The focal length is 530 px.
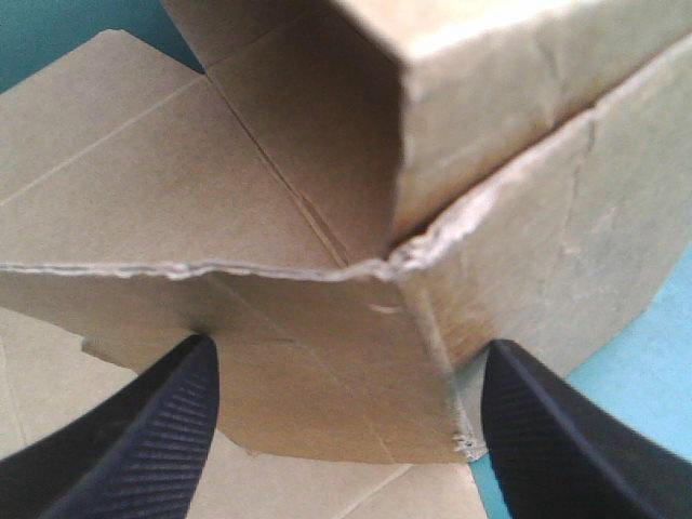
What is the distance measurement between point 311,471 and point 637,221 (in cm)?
16.6

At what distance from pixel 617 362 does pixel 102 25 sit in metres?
0.418

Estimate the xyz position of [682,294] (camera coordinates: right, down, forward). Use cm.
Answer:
(14.3, 2.5, 22.8)

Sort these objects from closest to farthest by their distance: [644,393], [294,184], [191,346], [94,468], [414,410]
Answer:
[94,468]
[191,346]
[414,410]
[644,393]
[294,184]

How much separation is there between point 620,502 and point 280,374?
81 millimetres

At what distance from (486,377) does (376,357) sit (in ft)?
0.086

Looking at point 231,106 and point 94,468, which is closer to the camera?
point 94,468

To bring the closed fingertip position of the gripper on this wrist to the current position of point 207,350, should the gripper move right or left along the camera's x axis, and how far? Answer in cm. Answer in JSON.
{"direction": "left", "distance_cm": 3.0}

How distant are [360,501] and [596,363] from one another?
112 mm

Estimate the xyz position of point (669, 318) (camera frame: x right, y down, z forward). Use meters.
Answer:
(0.136, 0.035, 0.225)

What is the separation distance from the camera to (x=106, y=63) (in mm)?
391

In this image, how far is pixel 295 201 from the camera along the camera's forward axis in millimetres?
295

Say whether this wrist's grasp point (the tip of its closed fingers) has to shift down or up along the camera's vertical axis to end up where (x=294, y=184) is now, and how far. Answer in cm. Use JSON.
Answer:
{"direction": "up", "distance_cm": 6.0}

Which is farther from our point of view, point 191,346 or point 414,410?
point 414,410

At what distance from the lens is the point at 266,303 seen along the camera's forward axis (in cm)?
9.5

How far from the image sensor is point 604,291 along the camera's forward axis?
0.167 m

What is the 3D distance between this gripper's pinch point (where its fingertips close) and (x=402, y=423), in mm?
47

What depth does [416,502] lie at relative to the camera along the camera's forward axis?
0.215 meters

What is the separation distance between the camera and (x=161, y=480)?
90mm

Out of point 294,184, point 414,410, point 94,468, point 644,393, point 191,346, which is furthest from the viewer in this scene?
point 294,184

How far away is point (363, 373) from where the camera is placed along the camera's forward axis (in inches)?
4.76

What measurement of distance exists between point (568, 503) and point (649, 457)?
14 millimetres

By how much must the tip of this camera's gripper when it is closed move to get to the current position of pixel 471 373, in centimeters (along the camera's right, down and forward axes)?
(2.9, 0.2, 0.8)

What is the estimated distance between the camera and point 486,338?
120 mm

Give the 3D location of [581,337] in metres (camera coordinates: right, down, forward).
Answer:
(0.083, 0.036, 0.190)

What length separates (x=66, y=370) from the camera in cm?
28.5

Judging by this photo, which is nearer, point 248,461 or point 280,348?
point 280,348
